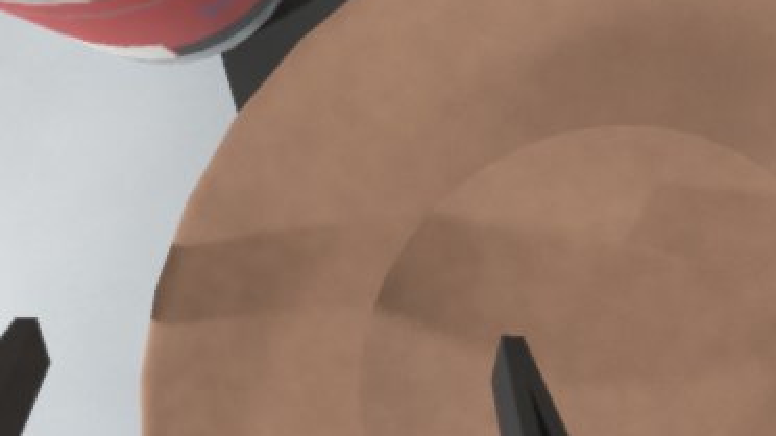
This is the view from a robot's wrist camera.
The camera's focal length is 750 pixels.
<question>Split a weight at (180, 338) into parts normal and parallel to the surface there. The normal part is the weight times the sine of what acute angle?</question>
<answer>62°</answer>
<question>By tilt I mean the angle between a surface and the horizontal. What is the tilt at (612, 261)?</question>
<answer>0°</answer>
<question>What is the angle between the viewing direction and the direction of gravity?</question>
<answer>11°</answer>
